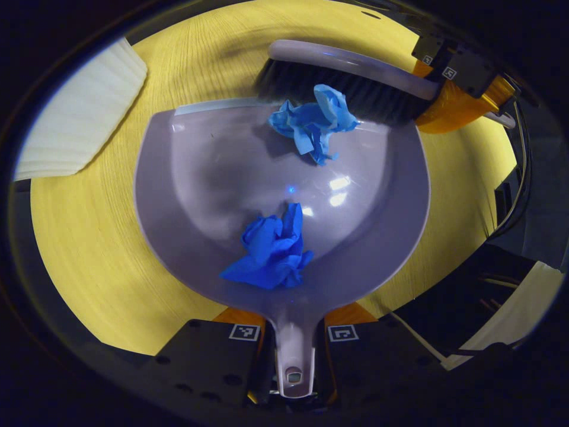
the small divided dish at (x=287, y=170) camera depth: not in this picture
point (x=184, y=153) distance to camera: 13 centimeters
